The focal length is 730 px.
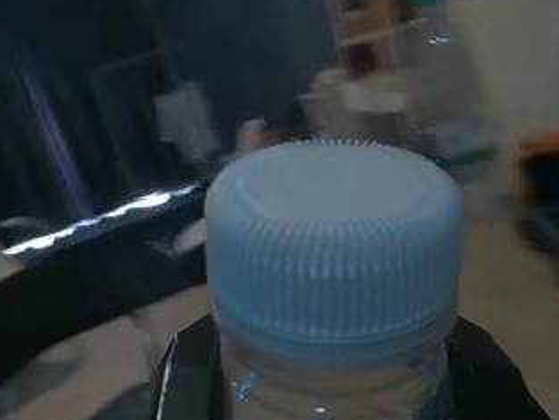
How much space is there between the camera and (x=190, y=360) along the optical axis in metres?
0.081

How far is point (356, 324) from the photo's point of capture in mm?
68

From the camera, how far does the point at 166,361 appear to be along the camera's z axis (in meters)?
0.081

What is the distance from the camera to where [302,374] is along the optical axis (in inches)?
2.80

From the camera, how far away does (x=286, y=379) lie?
0.072 metres

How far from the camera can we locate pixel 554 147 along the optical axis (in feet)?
1.953

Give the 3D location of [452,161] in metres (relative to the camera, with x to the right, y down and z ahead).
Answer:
(0.169, -0.048, 0.705)

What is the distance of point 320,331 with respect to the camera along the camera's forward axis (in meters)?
0.068

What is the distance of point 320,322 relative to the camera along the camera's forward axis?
68 mm

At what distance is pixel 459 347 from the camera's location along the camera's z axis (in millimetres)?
85
